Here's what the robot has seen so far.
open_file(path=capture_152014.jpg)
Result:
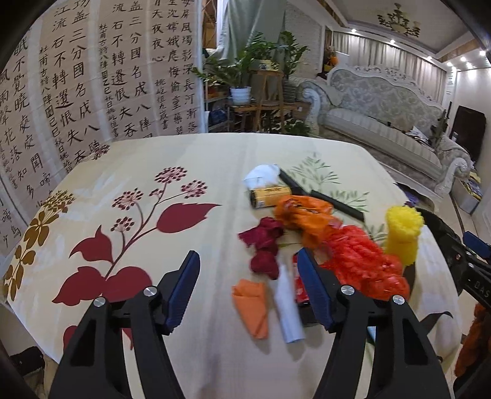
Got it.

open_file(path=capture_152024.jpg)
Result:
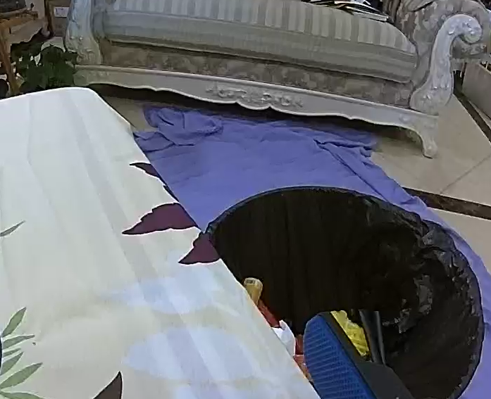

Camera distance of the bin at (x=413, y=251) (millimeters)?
430mm
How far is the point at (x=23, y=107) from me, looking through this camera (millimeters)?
399mm
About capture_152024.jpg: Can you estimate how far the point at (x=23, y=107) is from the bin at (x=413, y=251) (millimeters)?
434mm
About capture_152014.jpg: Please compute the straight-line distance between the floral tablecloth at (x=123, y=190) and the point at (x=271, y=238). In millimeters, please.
256mm
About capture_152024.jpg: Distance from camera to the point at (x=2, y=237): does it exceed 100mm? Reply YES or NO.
YES
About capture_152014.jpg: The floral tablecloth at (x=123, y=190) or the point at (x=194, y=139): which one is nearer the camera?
the floral tablecloth at (x=123, y=190)
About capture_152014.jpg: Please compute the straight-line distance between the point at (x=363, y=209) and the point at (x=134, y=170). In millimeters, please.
409mm
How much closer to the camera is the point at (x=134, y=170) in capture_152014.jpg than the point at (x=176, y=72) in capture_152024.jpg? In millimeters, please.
1366mm
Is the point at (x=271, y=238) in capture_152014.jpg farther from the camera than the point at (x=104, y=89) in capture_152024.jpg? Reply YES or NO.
NO
